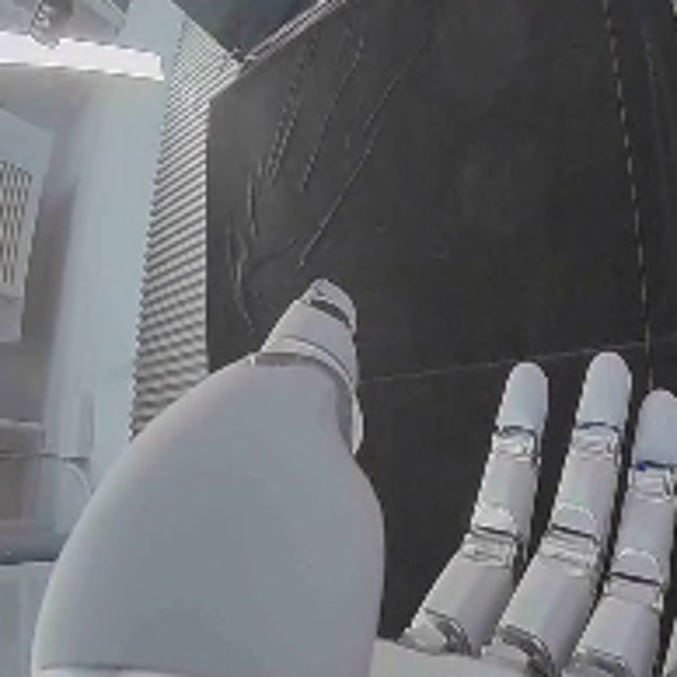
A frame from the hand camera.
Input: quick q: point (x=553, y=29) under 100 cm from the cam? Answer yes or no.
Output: Yes.
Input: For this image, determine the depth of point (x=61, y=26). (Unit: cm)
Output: 86.2
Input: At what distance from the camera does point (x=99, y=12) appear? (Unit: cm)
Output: 223.4
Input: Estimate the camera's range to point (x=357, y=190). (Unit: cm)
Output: 106.1
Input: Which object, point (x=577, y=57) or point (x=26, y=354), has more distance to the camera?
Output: point (x=26, y=354)
